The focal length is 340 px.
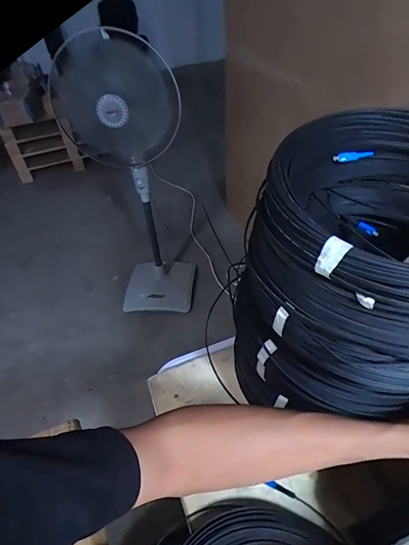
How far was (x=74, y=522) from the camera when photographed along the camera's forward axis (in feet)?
0.78

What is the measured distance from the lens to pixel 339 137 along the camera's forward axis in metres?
0.43

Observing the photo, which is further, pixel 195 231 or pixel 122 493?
pixel 195 231

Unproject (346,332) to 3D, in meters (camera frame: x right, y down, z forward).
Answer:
(0.135, 0.057, 0.320)

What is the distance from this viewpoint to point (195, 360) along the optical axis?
2.330 ft

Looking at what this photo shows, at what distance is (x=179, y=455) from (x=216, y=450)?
3.6 cm

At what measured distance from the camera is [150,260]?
207.1 centimetres

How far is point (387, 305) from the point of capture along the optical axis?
0.29 m

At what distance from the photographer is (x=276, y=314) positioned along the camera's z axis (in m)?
0.37

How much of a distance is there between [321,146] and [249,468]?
381mm

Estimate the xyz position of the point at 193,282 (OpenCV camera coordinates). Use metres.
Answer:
(-0.066, 0.059, 2.002)

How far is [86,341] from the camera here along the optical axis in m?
1.82

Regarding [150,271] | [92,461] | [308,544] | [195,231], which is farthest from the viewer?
[195,231]

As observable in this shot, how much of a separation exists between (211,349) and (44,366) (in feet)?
4.49

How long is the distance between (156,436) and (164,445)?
1.1 cm

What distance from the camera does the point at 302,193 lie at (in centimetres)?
47.5

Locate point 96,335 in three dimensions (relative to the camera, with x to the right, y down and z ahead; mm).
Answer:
(-589, 344, 1840)

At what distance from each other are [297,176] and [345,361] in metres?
0.24

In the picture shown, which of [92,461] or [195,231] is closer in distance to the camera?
[92,461]

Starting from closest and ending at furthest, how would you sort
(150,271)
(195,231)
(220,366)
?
1. (220,366)
2. (150,271)
3. (195,231)

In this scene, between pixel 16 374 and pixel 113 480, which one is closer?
pixel 113 480

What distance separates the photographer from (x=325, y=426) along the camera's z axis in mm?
339

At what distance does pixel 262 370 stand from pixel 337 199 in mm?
278
